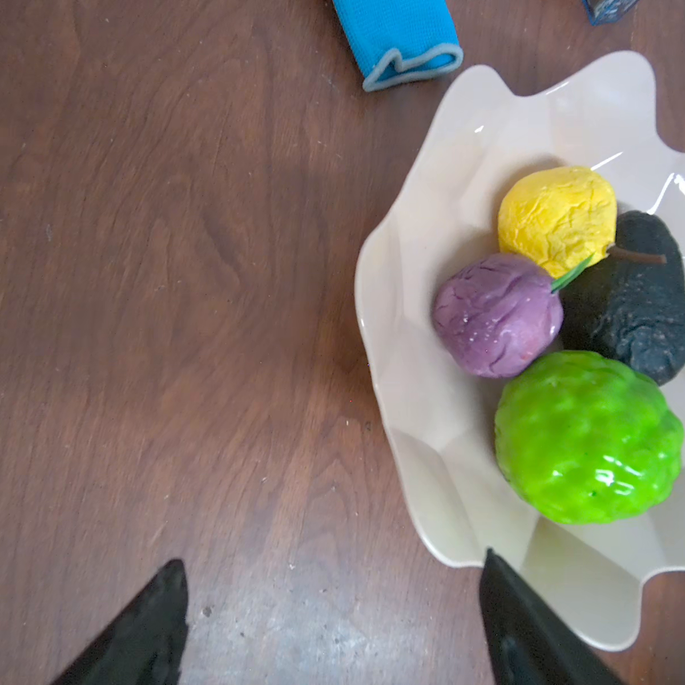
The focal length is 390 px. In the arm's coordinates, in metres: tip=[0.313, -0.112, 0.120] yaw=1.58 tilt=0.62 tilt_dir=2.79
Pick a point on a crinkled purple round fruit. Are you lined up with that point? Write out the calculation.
Crinkled purple round fruit: pixel (498, 314)
Where the gripper would land if lowered vertically: (281, 480)
Gap right in the picture ≈ 0.092 m
Gap up in the picture ≈ 0.075 m
Picture right, in the arm's axes = (cos(yaw), sin(yaw)) = (cos(1.58), sin(1.58)) = (-0.009, 1.000)
Picture up, in the arm's axes = (-sin(yaw), cos(yaw)) = (-1.000, -0.009)
Move = gap right × picture right + gap up × picture up = 0.092 × (-0.009, 1.000) + 0.075 × (-1.000, -0.009) = (-0.076, 0.091) m
Target = tip + move = (0.313, -0.112) + (-0.076, 0.091) = (0.237, -0.021) m
Length of the move = √((-0.076)² + 0.091²) = 0.119 m
Lined up (within 0.02 m)? 0.119 ≥ 0.02, so no
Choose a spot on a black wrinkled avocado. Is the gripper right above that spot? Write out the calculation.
Black wrinkled avocado: pixel (639, 307)
Where the gripper would land if lowered vertically: (281, 480)
Gap right in the picture ≈ 0.175 m
Gap up in the picture ≈ 0.081 m
Picture right, in the arm's axes = (cos(yaw), sin(yaw)) = (cos(1.58), sin(1.58)) = (-0.009, 1.000)
Picture up, in the arm's axes = (-sin(yaw), cos(yaw)) = (-1.000, -0.009)
Move = gap right × picture right + gap up × picture up = 0.175 × (-0.009, 1.000) + 0.081 × (-1.000, -0.009) = (-0.083, 0.174) m
Target = tip + move = (0.313, -0.112) + (-0.083, 0.174) = (0.230, 0.062) m
Length of the move = √((-0.083)² + 0.174²) = 0.193 m
Lined up (within 0.02 m)? 0.193 ≥ 0.02, so no
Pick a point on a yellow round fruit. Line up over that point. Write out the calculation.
Yellow round fruit: pixel (556, 217)
Where the gripper would land if lowered vertically: (281, 480)
Gap right in the picture ≈ 0.126 m
Gap up in the picture ≈ 0.122 m
Picture right, in the arm's axes = (cos(yaw), sin(yaw)) = (cos(1.58), sin(1.58)) = (-0.009, 1.000)
Picture up, in the arm's axes = (-sin(yaw), cos(yaw)) = (-1.000, -0.009)
Move = gap right × picture right + gap up × picture up = 0.126 × (-0.009, 1.000) + 0.122 × (-1.000, -0.009) = (-0.123, 0.125) m
Target = tip + move = (0.313, -0.112) + (-0.123, 0.125) = (0.190, 0.013) m
Length of the move = √((-0.123)² + 0.125²) = 0.175 m
Already lined up (within 0.02 m)? 0.175 ≥ 0.02, so no
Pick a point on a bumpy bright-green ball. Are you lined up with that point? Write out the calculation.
Bumpy bright-green ball: pixel (588, 439)
Where the gripper would land if lowered vertically: (281, 480)
Gap right in the picture ≈ 0.121 m
Gap up in the picture ≈ 0.023 m
Picture right, in the arm's axes = (cos(yaw), sin(yaw)) = (cos(1.58), sin(1.58)) = (-0.009, 1.000)
Picture up, in the arm's axes = (-sin(yaw), cos(yaw)) = (-1.000, -0.009)
Move = gap right × picture right + gap up × picture up = 0.121 × (-0.009, 1.000) + 0.023 × (-1.000, -0.009) = (-0.024, 0.121) m
Target = tip + move = (0.313, -0.112) + (-0.024, 0.121) = (0.289, 0.009) m
Length of the move = √((-0.024)² + 0.121²) = 0.123 m
Lined up (within 0.02 m)? 0.123 ≥ 0.02, so no
